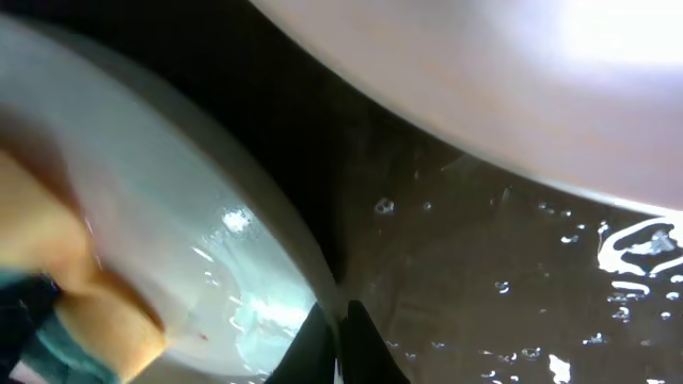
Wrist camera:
Of the pair the spot at [193, 67] and the spot at [451, 354], the one farther out is the spot at [451, 354].
Judging by eye, the brown tray seen at [512, 299] is 3.4 inches from the camera.
Along the camera's viewing axis, the spot at [269, 44] is 2.8 inches out.
Between the spot at [168, 260] and the spot at [454, 245], the one more in the foreground is the spot at [454, 245].
From the lens, the spot at [253, 157] is about 3.5 inches away.
